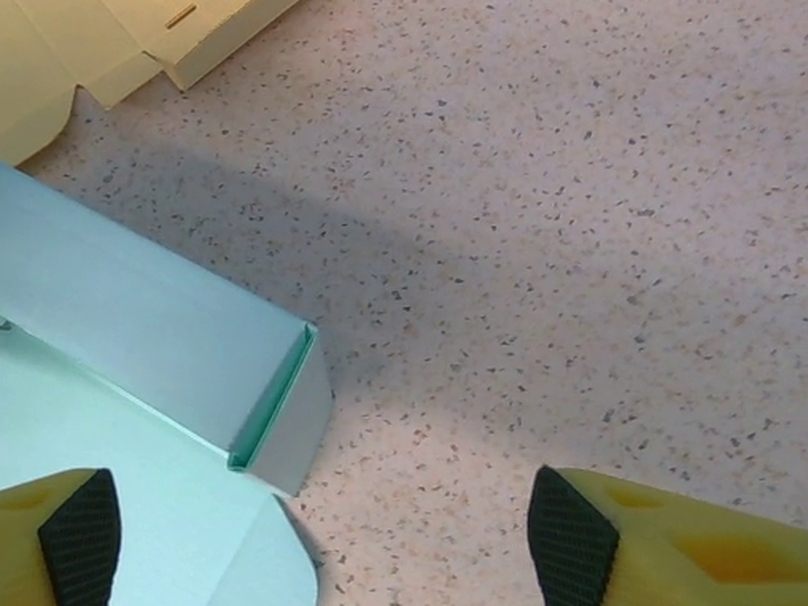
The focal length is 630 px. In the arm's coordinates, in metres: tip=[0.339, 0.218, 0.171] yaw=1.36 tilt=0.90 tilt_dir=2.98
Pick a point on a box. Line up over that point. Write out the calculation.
Box: pixel (134, 365)
Going straight down, the gripper lands at: (350, 535)
Offset right in the picture ≈ -0.054 m
Offset up in the picture ≈ 0.038 m
Picture right, in the arm's axes = (cos(yaw), sin(yaw)) = (cos(1.36), sin(1.36)) = (0.209, 0.978)
Picture up, in the arm's axes = (-sin(yaw), cos(yaw)) = (-0.978, 0.209)
Move = offset right × picture right + offset up × picture up = -0.054 × (0.209, 0.978) + 0.038 × (-0.978, 0.209) = (-0.048, -0.045) m
New position = tip + move = (0.339, 0.218) + (-0.048, -0.045) = (0.291, 0.173) m
Distance to move = √((-0.048)² + (-0.045)²) = 0.066 m
Lined up before the move (within 0.02 m)? 0.066 ≥ 0.02, so no
